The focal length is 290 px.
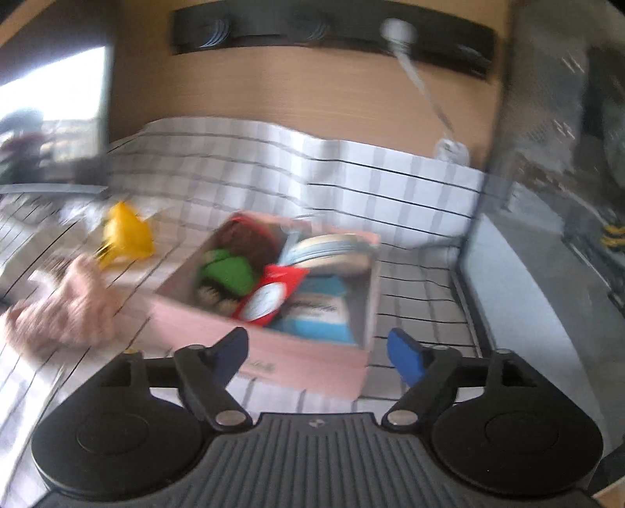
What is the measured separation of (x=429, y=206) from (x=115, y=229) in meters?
0.429

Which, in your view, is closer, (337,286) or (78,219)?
(337,286)

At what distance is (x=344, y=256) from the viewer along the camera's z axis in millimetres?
312

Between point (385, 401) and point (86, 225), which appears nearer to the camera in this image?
point (385, 401)

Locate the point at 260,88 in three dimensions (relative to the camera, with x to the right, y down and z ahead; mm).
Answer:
(-93, -269, 387)

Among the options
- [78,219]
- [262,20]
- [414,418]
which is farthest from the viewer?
[78,219]

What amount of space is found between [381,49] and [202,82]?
28.6cm

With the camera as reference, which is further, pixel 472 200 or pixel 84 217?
pixel 84 217

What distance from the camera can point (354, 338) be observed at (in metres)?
0.258

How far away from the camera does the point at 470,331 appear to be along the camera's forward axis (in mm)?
329

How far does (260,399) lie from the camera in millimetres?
236

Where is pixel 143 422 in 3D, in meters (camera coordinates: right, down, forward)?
(-0.039, 0.034, 0.049)

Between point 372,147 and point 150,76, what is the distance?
421 mm

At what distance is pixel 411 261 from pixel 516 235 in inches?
7.67

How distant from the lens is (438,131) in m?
0.370

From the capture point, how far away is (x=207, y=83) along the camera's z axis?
1.284 ft

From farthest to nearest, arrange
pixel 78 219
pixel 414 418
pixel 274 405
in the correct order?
pixel 78 219, pixel 274 405, pixel 414 418

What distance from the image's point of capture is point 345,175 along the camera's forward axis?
1.259 feet

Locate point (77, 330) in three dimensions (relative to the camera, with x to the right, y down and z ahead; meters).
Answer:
(-0.251, 0.065, 0.223)

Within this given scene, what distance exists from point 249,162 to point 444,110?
301 mm

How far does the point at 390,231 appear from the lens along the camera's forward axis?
0.415 meters

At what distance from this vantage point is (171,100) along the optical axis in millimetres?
410

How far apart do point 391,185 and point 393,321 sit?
173mm
